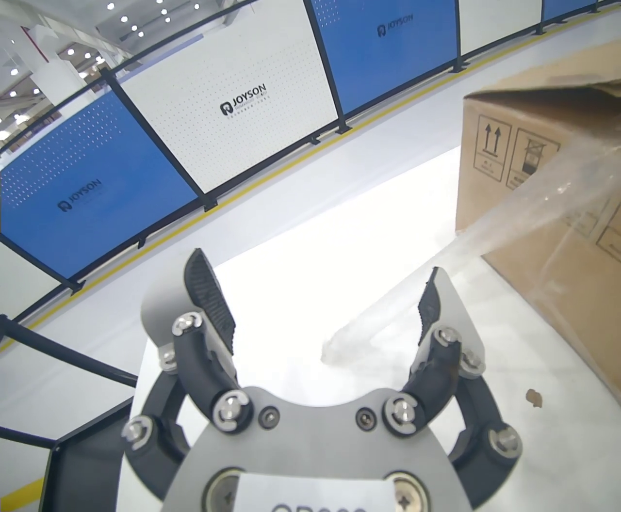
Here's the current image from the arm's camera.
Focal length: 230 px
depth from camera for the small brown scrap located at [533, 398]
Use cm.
16.5 centimeters.

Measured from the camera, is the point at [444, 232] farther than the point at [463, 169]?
Yes.

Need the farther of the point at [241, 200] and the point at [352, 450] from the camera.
The point at [241, 200].

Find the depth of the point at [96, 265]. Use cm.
192.8 centimeters.

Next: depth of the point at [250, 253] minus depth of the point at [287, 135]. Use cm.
-162.1 centimeters.

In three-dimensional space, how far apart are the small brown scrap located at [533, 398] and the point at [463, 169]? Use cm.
20.7 centimeters.

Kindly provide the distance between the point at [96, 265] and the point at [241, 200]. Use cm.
139.9 centimeters.

